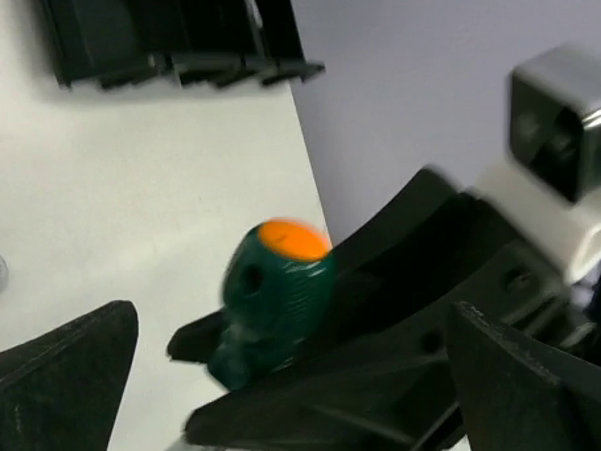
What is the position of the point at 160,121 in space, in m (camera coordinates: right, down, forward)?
(-0.127, -0.094, 0.477)

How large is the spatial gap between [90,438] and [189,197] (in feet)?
1.273

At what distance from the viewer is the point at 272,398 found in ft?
0.506

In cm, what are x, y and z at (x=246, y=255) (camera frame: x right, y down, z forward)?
(-1.6, 0.9, 15.1)

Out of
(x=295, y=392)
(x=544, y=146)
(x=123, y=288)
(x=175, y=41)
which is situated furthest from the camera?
(x=175, y=41)

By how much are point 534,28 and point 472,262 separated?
0.495 meters

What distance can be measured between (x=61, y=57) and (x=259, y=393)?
1.024 ft

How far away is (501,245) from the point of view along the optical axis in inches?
7.19

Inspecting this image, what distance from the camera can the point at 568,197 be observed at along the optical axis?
0.175 metres

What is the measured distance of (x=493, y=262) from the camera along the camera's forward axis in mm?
164

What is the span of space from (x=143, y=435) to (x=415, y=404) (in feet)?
1.001

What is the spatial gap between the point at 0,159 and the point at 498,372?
1.142 ft

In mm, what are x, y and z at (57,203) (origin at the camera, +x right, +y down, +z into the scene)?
(-176, -16, 376)

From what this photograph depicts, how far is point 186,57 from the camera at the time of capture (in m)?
0.399

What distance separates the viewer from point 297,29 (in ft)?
2.294

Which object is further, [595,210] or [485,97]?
[485,97]

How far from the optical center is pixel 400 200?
0.201m

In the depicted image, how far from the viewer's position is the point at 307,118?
28.52 inches

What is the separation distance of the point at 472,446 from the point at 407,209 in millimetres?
94

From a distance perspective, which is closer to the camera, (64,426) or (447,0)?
(64,426)

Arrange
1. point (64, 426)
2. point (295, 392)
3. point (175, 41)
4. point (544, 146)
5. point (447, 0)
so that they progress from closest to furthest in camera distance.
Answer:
1. point (64, 426)
2. point (295, 392)
3. point (544, 146)
4. point (175, 41)
5. point (447, 0)

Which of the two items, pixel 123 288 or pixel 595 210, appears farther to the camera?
pixel 123 288

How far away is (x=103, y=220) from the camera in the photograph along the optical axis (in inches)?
16.07
